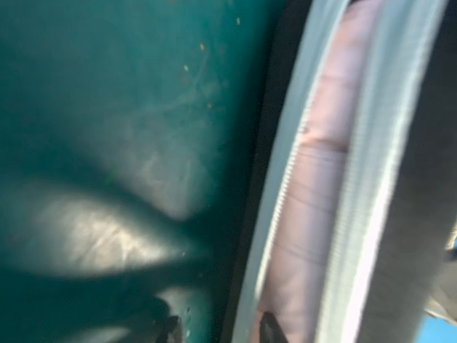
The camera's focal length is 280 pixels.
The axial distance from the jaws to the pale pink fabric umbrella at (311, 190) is 0.8 cm.
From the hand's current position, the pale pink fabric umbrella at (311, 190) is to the right.
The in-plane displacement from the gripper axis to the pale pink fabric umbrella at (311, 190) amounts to 2.7 cm to the right and 4.0 cm up.
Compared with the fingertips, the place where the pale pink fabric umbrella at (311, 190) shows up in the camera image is higher.
